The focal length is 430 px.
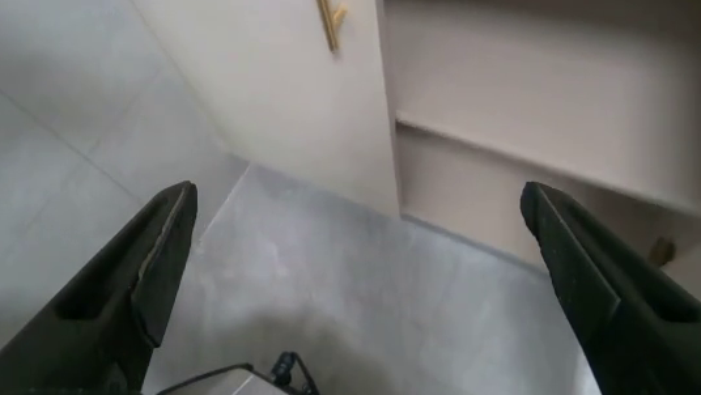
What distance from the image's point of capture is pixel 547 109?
548 millimetres

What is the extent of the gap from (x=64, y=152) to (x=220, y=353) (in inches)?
19.78

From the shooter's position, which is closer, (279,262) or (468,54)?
(468,54)

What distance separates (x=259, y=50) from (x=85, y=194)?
0.393 metres

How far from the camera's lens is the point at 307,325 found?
885mm

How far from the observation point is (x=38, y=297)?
26.84 inches

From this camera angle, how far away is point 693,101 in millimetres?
520

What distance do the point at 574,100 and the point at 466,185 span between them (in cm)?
28.1

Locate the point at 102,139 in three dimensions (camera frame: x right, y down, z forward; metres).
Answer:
(-0.404, -0.095, 0.681)

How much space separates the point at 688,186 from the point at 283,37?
1.578ft

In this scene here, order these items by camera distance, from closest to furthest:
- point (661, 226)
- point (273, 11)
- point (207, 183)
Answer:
point (273, 11) < point (661, 226) < point (207, 183)

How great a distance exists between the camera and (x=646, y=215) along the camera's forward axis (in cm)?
72.3

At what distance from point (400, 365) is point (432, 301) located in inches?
5.46

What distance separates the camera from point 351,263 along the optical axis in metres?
0.927

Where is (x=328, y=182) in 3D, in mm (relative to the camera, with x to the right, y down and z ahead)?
(-44, -29, 853)

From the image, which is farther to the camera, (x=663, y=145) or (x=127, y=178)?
(x=127, y=178)

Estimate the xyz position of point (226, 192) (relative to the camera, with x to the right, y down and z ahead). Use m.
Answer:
(-0.299, -0.011, 1.026)

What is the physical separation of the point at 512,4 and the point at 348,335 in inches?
25.40

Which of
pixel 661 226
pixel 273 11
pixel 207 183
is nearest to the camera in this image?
pixel 273 11

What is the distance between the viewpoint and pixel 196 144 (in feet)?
2.874

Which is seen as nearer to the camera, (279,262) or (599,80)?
(599,80)

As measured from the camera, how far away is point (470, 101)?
22.46 inches

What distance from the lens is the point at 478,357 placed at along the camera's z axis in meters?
0.807
